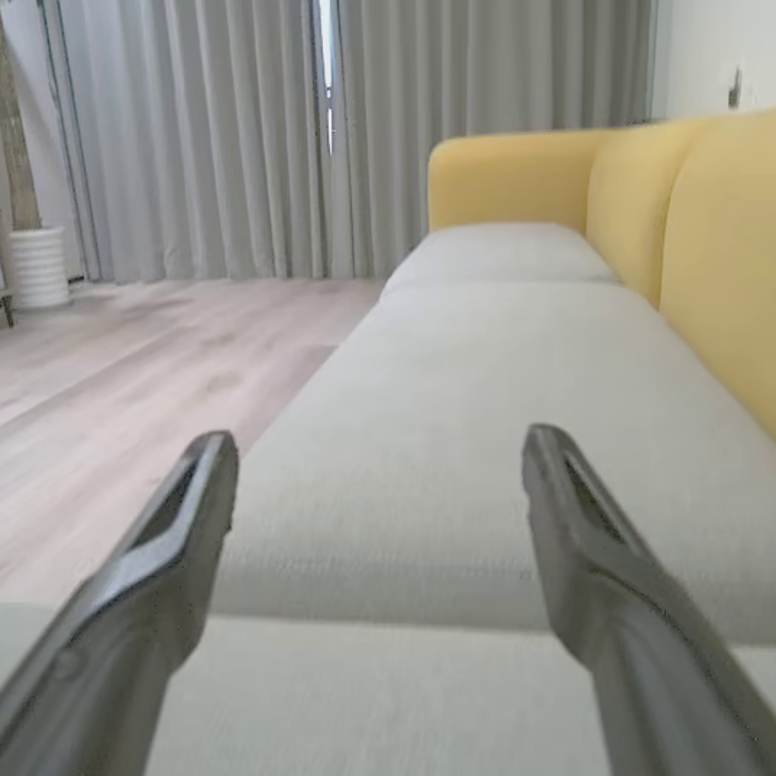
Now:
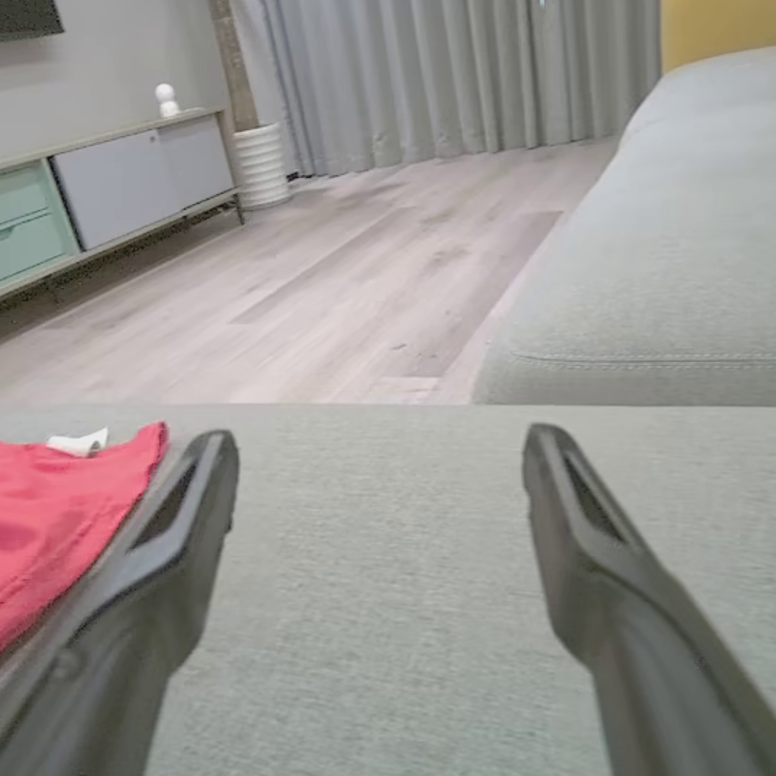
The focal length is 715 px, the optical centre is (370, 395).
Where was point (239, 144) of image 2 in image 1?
[16, 244]
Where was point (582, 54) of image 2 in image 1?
[366, 201]
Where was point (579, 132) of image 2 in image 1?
[362, 269]
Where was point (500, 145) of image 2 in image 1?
[289, 273]
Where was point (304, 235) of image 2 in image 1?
[78, 345]
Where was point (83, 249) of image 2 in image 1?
out of view
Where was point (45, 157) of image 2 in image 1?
out of view
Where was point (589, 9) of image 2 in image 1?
[373, 163]
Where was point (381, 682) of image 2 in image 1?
out of view
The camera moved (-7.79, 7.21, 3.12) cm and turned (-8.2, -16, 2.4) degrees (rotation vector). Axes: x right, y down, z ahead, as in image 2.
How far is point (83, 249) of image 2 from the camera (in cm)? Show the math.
In image 1: out of view, so can't triangulate
Depth ≈ 237.6 cm
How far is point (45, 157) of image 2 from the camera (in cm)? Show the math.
In image 1: out of view, so can't triangulate
Depth ≈ 222.2 cm
